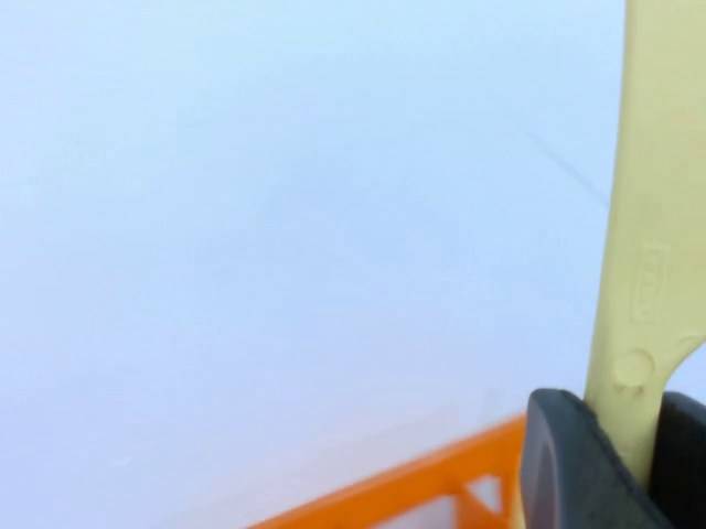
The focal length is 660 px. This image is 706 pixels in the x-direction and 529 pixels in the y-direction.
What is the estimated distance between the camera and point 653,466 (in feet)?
0.35

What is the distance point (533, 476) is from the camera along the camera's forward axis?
0.350 feet

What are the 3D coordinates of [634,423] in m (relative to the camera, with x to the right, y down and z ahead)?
(0.046, 0.024, 0.107)

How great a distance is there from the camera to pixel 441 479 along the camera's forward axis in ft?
1.17

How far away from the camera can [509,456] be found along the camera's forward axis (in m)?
0.37

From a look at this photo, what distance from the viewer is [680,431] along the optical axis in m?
0.10

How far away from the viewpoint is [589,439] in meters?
0.09

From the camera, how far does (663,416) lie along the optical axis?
0.10 meters

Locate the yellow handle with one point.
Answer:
(645, 220)

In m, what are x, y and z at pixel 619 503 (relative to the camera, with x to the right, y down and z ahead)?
(0.031, 0.027, 0.078)

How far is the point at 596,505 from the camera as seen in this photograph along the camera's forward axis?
3.05 inches
